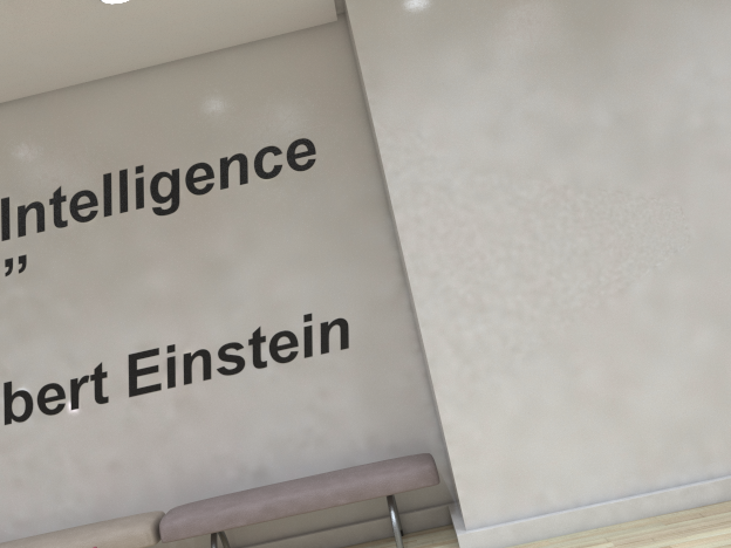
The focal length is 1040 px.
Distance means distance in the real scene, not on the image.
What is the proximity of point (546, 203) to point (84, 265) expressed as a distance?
3180 mm

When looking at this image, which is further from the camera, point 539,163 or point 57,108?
point 57,108

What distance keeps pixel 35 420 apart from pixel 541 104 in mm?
4021

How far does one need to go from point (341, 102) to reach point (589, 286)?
2143 mm

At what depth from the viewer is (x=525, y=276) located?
626 cm

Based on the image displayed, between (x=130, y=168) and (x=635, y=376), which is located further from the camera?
(x=130, y=168)

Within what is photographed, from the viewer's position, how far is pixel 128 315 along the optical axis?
7.15m

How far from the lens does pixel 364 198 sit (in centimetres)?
713

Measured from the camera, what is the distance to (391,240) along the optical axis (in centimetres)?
712

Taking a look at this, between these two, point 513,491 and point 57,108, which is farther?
point 57,108

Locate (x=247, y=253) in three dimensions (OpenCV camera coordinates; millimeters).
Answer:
(-813, -141, 7140)

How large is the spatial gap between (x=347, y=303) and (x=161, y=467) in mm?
1725

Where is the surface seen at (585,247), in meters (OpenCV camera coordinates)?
(1.30, -0.16, 6.25)

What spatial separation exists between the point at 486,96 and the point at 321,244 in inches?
62.5

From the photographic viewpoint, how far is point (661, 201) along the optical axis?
20.5 ft

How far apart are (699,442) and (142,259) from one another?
12.5 ft

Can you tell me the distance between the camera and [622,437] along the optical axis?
246 inches

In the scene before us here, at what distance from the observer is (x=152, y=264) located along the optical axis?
7150 millimetres

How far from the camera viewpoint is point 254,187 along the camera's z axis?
7142mm

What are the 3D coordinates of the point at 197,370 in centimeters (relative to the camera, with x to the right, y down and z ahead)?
(-116, 67, 714)

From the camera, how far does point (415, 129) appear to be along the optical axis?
6.28 m
